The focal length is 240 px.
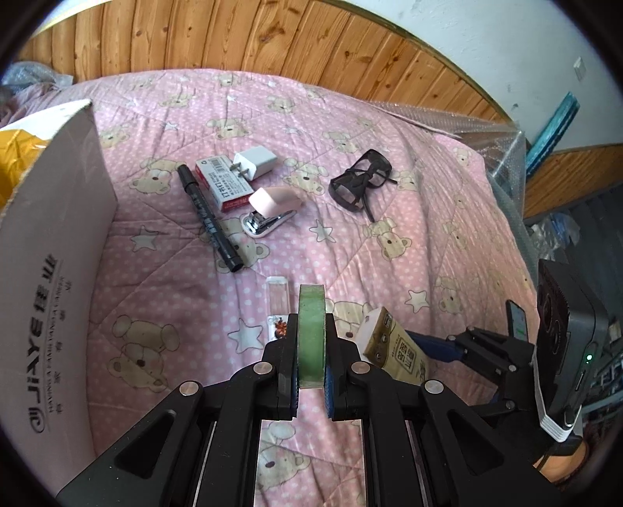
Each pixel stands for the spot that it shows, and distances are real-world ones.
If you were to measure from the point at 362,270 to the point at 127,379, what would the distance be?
0.23 metres

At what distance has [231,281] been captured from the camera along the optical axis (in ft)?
0.62

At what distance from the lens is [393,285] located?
24.3 centimetres

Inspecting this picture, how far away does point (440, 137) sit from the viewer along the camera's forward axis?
0.54 metres

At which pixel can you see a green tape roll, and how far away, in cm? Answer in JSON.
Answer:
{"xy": [311, 312], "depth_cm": 9.2}

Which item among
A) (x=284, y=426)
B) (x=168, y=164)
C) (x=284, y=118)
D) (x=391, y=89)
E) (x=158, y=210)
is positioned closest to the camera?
(x=284, y=426)

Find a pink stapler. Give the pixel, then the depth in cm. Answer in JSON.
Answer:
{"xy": [268, 212], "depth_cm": 19.5}

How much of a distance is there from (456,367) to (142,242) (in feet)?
1.16

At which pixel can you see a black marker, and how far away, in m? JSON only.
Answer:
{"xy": [208, 218], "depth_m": 0.196}

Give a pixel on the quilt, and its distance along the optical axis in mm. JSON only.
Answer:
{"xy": [389, 241], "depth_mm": 274}

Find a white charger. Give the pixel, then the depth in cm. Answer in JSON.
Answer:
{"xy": [255, 162], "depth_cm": 23.3}

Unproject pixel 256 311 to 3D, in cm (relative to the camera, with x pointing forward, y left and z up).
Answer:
(18.6, 4.2, -4.2)

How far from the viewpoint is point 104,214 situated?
151mm

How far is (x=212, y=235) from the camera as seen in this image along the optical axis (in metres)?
0.19

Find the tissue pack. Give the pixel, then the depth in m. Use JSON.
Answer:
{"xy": [389, 343], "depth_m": 0.155}

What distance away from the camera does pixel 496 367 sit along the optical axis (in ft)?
0.41

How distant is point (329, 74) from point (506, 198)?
65.6 cm

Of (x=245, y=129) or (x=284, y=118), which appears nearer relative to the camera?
(x=245, y=129)

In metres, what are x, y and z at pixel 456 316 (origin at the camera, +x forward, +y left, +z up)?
(0.257, -0.187, -0.074)

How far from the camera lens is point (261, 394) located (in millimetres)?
70

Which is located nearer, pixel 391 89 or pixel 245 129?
pixel 245 129

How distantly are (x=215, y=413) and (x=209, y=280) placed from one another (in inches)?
5.29

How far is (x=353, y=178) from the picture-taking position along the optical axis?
276 mm
